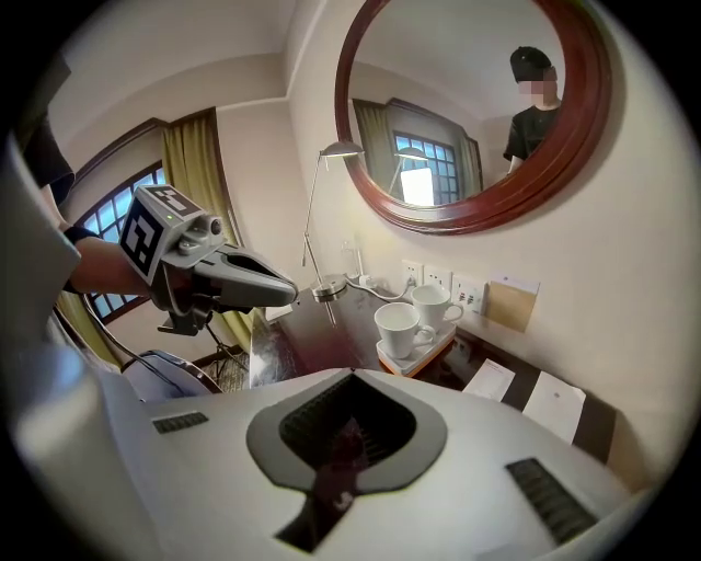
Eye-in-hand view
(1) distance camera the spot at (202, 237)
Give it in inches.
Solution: Depth: 5.3 inches.
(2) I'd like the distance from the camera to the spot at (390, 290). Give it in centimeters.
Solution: 67.1 centimeters.
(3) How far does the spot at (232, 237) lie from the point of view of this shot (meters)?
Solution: The depth is 1.062 meters.
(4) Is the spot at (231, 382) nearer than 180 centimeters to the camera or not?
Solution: Yes.
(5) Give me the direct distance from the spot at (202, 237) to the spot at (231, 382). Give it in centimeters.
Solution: That's roughly 163.3 centimeters.
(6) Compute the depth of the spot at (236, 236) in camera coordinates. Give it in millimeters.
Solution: It's 1054 millimeters away.
